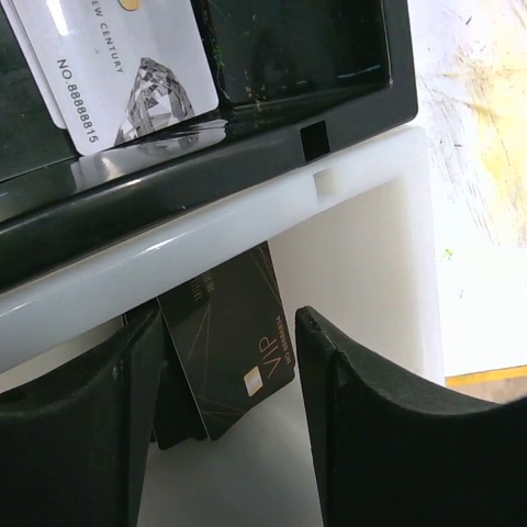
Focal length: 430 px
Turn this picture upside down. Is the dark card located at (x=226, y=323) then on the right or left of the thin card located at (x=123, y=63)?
Left
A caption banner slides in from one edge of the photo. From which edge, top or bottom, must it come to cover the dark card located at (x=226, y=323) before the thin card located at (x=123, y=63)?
Bottom
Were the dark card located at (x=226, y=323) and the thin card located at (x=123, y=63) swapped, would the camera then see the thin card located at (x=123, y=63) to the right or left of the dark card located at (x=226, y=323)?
Right
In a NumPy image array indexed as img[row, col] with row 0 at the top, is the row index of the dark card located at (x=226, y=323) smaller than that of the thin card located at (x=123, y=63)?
No
